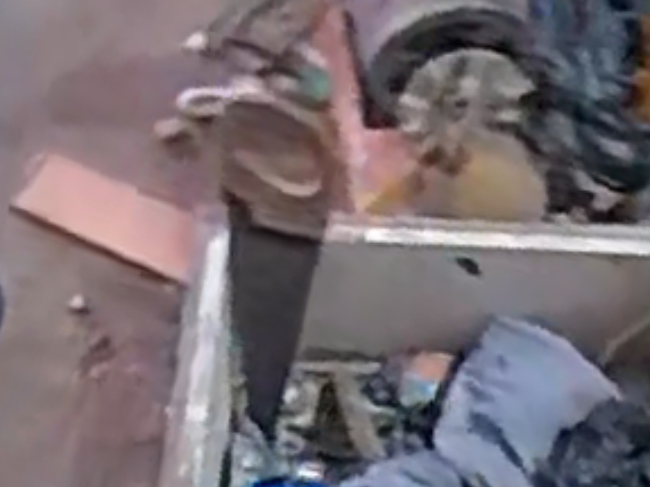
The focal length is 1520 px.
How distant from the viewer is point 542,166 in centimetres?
163.4

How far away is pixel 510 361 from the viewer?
1.56 meters

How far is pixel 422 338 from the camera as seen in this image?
5.346ft

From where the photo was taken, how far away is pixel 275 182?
4.774 ft

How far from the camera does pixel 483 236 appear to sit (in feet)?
4.95

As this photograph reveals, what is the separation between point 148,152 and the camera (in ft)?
6.10

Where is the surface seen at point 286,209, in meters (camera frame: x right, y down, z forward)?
(-0.037, -0.032, 1.455)

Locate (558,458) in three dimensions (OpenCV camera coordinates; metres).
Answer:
(0.222, 0.205, 1.445)

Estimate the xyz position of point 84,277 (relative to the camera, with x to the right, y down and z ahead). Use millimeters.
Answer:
(-277, 39, 1767)

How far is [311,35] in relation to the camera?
77.81 inches

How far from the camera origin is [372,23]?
4.745 ft

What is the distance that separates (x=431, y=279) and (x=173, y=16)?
2.178 ft

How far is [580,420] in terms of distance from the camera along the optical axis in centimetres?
147.4

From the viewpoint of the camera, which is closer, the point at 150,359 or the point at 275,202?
the point at 275,202

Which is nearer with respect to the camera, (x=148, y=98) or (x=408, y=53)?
(x=408, y=53)

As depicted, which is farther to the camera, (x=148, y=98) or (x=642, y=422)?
(x=148, y=98)

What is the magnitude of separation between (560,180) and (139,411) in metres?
0.53

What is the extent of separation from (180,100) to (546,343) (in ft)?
2.02

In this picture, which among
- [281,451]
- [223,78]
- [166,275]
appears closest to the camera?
[281,451]

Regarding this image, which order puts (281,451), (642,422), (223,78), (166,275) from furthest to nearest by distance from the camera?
(223,78) > (166,275) > (281,451) > (642,422)

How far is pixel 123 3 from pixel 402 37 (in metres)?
0.73

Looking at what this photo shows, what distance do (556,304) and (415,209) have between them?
172 mm

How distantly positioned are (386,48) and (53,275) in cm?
54.2
